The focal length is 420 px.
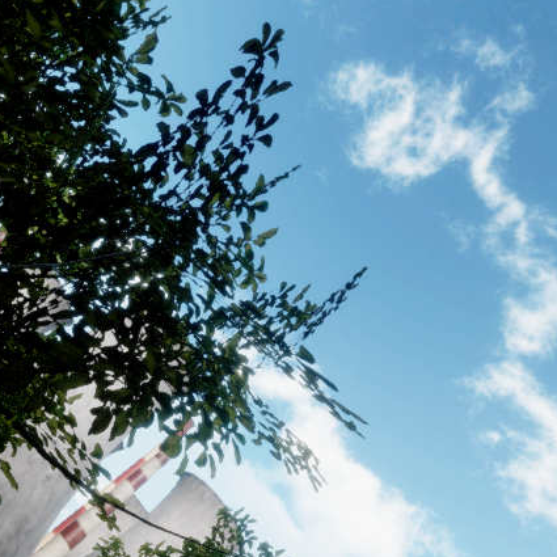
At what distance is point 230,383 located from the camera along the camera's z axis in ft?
9.60

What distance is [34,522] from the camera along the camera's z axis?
62.6 metres

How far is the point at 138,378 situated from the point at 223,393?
1285 mm

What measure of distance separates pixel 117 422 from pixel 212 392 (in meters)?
1.78

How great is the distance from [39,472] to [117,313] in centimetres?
7518

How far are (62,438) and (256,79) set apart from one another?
10.8ft

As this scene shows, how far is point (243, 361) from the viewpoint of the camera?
10.9 ft

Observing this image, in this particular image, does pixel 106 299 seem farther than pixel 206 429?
Yes

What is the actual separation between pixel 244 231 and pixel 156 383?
2914 millimetres

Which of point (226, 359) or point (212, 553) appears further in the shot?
point (212, 553)

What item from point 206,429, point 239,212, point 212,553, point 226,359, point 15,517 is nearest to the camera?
point 206,429

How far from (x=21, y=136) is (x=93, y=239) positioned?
101 inches

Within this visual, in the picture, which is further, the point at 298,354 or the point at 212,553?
the point at 212,553

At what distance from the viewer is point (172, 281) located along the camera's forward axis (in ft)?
11.4

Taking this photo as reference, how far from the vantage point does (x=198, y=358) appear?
2.90 m

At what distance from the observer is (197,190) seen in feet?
9.27

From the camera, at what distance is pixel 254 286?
507 cm

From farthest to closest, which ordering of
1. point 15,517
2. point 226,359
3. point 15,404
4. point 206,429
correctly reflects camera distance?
point 15,517, point 15,404, point 226,359, point 206,429

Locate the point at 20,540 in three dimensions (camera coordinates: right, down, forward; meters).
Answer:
(-37.60, 37.78, 60.35)

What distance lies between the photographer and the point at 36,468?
62.4 m

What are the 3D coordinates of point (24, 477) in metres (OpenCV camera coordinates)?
(-37.42, 29.00, 60.61)

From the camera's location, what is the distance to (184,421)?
361cm

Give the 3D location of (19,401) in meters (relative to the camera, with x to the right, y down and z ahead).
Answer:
(-2.19, 1.03, 3.44)
